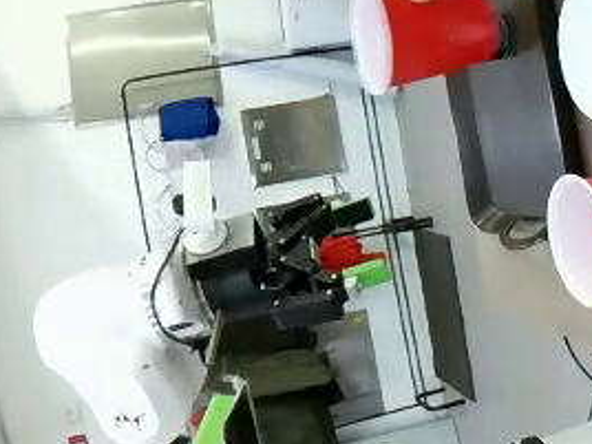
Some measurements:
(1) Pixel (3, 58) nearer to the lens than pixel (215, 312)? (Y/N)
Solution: N.
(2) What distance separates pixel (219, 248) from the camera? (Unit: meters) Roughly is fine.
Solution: 0.7
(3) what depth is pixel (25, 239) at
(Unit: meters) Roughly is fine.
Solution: 4.2
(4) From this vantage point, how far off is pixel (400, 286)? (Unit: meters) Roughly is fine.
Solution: 4.7
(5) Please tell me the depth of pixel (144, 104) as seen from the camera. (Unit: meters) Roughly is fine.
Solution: 4.1
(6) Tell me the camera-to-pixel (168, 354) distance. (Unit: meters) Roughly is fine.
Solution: 0.7
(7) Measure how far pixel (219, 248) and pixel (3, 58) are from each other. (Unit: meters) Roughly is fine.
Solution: 3.8
